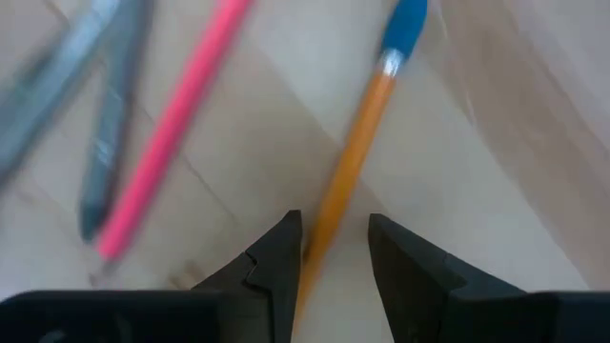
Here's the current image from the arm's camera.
How much distance separates the camera from the orange pencil near (355, 156)?
a: 10 centimetres
b: 5 centimetres

a: 10 centimetres

What is the Euclidean distance between the orange pencil near (355, 156) and the surface at (193, 272)?
a: 7 centimetres
b: 4 centimetres

a: 7 centimetres

whether the surface at (439, 289) is farther from the viewer than the surface at (396, 27)
a: Yes
b: No

b: No

How far does the camera sit from the surface at (584, 62)?
a: 22 centimetres
b: 11 centimetres

b: 11 centimetres

How much distance separates the camera from the surface at (280, 186)?
a: 10 centimetres
b: 2 centimetres
c: 23 centimetres
d: 5 centimetres

a: 10 centimetres

How far does the surface at (88, 94) lie from the point of view of this shot?
a: 10 centimetres
b: 4 centimetres
c: 14 centimetres
d: 7 centimetres

a: 10 centimetres

